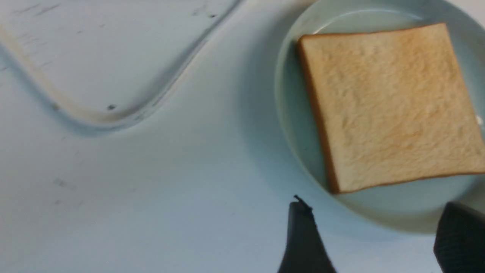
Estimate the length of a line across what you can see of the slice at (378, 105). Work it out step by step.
True size ≈ 11.3 cm
Opposite edges: (314, 115), (467, 93)
Size in pixels = √((467 - 314)² + (115 - 93)²) = 155 px
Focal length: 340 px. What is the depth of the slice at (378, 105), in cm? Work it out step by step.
Distance = focal length · true size / size in pixels = 340 · 11.3 / 155 = 24.8 cm
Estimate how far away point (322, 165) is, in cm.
23.2
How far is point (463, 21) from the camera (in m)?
0.281
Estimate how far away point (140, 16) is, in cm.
25.0
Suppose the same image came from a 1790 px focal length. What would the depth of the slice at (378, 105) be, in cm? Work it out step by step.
Distance = focal length · true size / size in pixels = 1790 · 11.3 / 155 = 130.5 cm
